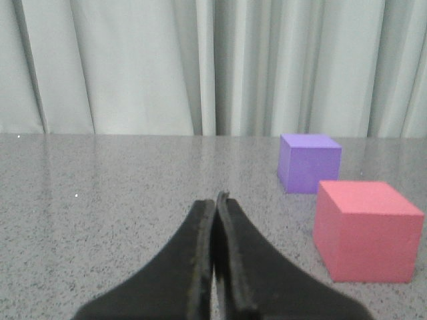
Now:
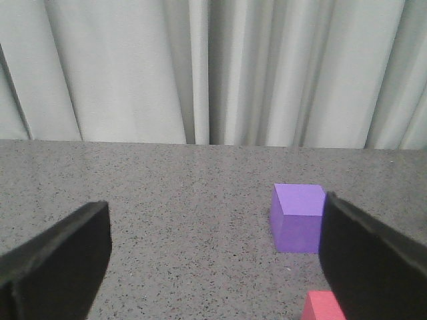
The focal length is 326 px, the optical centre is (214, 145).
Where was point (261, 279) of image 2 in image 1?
[272, 208]
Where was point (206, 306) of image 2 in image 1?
hidden
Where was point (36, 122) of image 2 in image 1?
[53, 115]
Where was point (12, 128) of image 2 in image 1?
[30, 122]
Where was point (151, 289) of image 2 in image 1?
[163, 214]
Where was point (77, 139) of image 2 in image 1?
[90, 132]
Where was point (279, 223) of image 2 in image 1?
[287, 163]
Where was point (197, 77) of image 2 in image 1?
[203, 69]
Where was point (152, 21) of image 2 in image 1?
[164, 18]
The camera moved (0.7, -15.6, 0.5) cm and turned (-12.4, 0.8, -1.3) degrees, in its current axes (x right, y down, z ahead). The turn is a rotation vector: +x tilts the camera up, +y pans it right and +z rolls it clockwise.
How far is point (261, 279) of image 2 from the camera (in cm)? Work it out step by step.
Match in image 1: (272, 208)
Lens distortion: small
With the camera's turn undone = (272, 208) rotated by (12.4, -0.8, 1.3) degrees = (266, 138)
Disparity in y = 138 − 279 = -141 px
Pixels from centre = 138 − 145 = -7 px
Depth = (focal length × move down − pixels from centre × move ahead) / disparity = (326 × (-15.6) − (-7) × 0.5) / (-141) = (-5085.6 − (-3.5)) / (-141) = -5082.1 / (-141) = 36.0 cm
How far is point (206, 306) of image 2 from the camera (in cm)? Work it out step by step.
Match in image 1: hidden, so can't triangulate
Depth ≈ 33.5 cm
